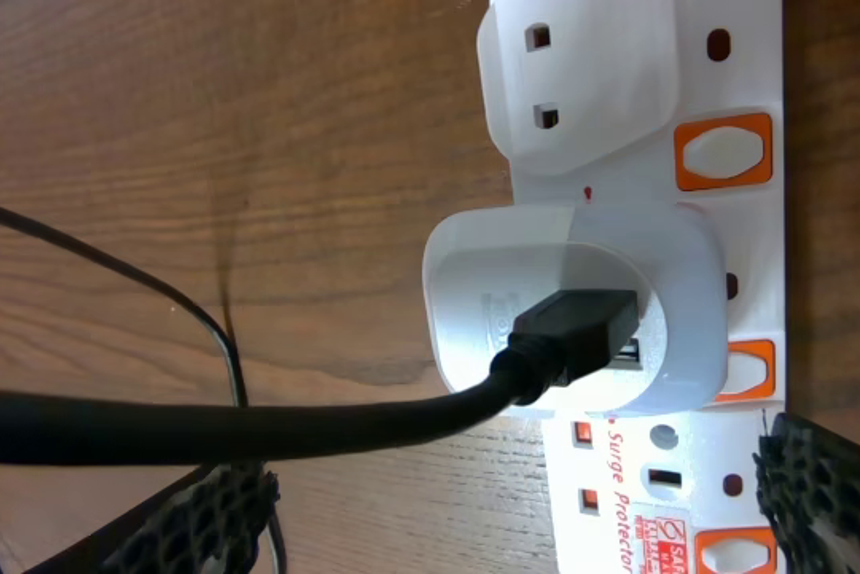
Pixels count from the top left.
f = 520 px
**Measured only along the gripper's pointing direction, how far away from the fingertips is the white adapter located at (507, 254), in millimetres? No need to be exact.**
31 millimeters

**Which vertical adjustment, up or down in the camera picture, aims the jaws straight at the white adapter located at (507, 254)?**
up

**What is the lateral distance, with direction, from the gripper tips to the white adapter located at (507, 254), in millimetres? No need to be exact.**
3 millimeters to the right

